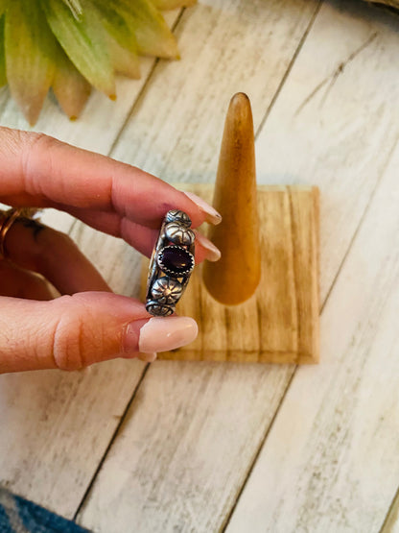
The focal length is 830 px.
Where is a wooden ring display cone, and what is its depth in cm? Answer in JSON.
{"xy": [253, 262], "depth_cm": 22.1}
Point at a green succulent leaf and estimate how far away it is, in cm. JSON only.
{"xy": [69, 85], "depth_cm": 25.4}
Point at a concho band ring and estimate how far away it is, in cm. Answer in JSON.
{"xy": [170, 264], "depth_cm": 17.8}
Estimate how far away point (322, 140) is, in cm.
25.8
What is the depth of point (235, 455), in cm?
24.6
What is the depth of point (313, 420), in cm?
24.7
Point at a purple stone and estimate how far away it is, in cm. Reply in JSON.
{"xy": [176, 260], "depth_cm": 17.7}
